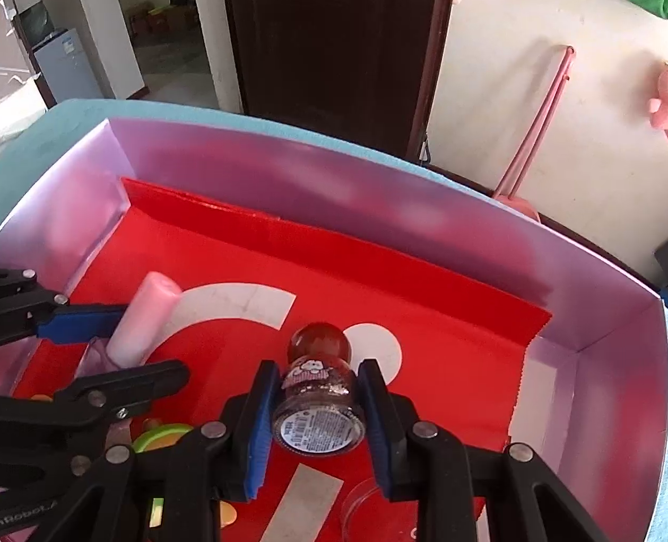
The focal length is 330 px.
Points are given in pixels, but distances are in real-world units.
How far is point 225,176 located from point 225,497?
0.141 m

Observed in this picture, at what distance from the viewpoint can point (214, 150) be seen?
14.2 cm

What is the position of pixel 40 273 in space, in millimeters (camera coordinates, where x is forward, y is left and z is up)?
(137, 177, 2)

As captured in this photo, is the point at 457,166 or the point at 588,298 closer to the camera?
the point at 588,298

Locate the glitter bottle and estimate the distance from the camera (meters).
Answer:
(319, 406), 0.092 meters

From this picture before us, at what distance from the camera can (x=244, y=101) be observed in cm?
121.9

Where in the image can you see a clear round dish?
[378, 528]

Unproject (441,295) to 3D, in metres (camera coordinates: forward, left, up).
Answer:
(0.145, -0.050, -0.011)

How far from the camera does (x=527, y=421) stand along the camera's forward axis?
12.8 centimetres

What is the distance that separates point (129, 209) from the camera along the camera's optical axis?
19.0cm

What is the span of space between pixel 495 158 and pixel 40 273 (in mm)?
1243

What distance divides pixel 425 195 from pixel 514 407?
10.6cm

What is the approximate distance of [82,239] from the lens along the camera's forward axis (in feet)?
0.537

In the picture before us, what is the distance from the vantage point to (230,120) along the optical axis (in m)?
0.251

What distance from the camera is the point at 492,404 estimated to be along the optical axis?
12.9 centimetres

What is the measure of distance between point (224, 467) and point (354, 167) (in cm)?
11.0

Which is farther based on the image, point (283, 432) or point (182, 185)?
point (182, 185)

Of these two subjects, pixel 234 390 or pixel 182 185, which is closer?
pixel 234 390

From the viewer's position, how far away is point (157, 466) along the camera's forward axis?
63 millimetres
